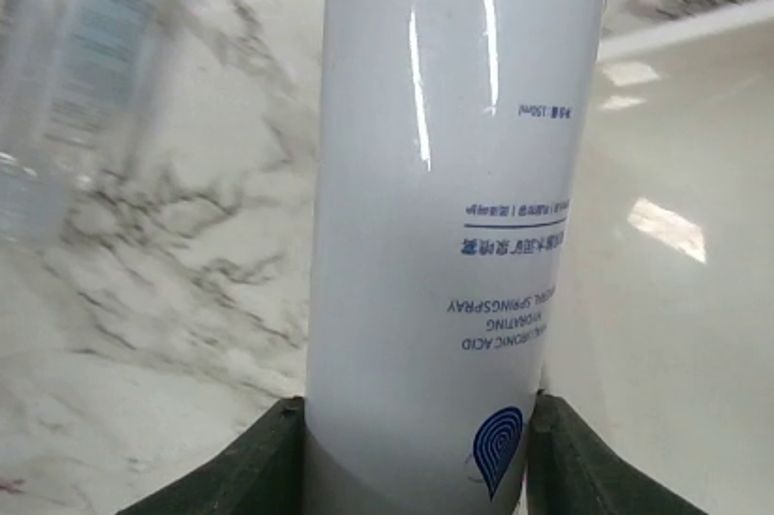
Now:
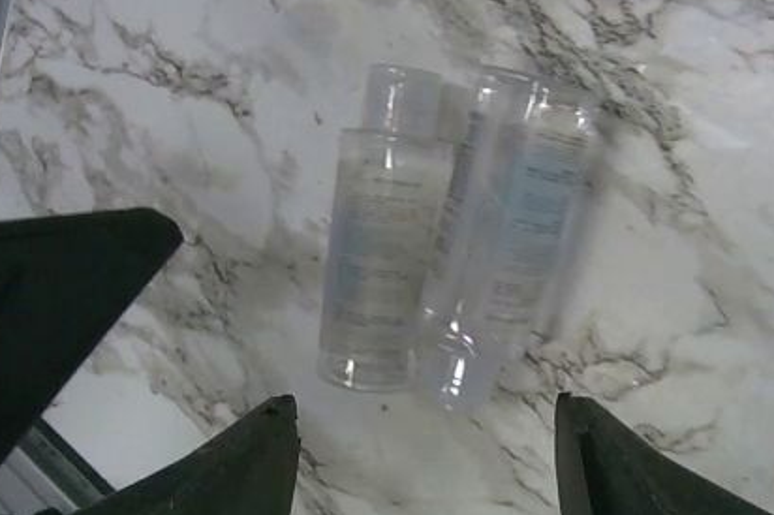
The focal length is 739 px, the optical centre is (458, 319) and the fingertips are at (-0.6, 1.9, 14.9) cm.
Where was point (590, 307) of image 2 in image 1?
[166, 146]
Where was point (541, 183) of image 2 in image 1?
[101, 0]
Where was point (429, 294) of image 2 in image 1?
out of view
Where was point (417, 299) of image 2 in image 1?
out of view
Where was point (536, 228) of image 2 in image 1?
[98, 48]
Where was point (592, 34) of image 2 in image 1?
out of view
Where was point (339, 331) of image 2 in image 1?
out of view
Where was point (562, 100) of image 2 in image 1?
out of view
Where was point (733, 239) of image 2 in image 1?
[295, 82]
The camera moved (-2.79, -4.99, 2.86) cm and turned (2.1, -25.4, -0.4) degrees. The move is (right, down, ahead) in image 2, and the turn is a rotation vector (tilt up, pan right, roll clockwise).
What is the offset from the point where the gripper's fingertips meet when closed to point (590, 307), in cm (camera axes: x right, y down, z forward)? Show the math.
Match in image 1: (166, 146)
Lens distortion: small
Corrected for the turn = (166, 146) rotated by (-2.1, 25.4, 0.4) degrees = (509, 185)
Parallax in y = 185 − 307 = -122 px
Pixels from centre = 185 − 319 = -134 px
Depth = (focal length × move down − pixels from centre × move ahead) ÷ parallax = (739 × (-4.99) − (-134) × 2.86) ÷ (-122) = (-3687.61 − (-383.24)) ÷ (-122) = -3304.37 ÷ (-122) = 27.1 cm
Right of the camera = (x − centre x) × depth ÷ focal length = (590 − 458) × 27.1 ÷ 739 = 4.8 cm
Down from the camera = (y − centre y) × depth ÷ focal length = (307 − 319) × 27.1 ÷ 739 = -0.4 cm
From the fingertips = (right, down, depth) − fingertips = (4.8, -0.4, 27.1) − (-0.6, 1.9, 14.9) = (5.4, -2.3, 12.2) cm
Between the fingers? no
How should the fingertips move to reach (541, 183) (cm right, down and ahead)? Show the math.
Match in image 1: (101, 0)
Lens distortion: small
Corrected for the turn = (101, 0) rotated by (-2.1, 25.4, 0.4) degrees = (457, 60)
Parallax in y = 60 − 183 = -123 px
Pixels from centre = 60 − 319 = -259 px
Depth = (focal length × move down − pixels from centre × move ahead) ÷ parallax = (739 × (-4.99) − (-259) × 2.86) ÷ (-123) = (-3687.61 − (-740.74)) ÷ (-123) = -2946.87 ÷ (-123) = 24.0 cm
Right of the camera = (x − centre x) × depth ÷ focal length = (541 − 458) × 24.0 ÷ 739 = 2.7 cm
Down from the camera = (y − centre y) × depth ÷ focal length = (183 − 319) × 24.0 ÷ 739 = -4.4 cm
From the fingertips = (right, down, depth) − fingertips = (2.7, -4.4, 24.0) − (-0.6, 1.9, 14.9) = (3.3, -6.3, 9.1) cm
Between the fingers? no
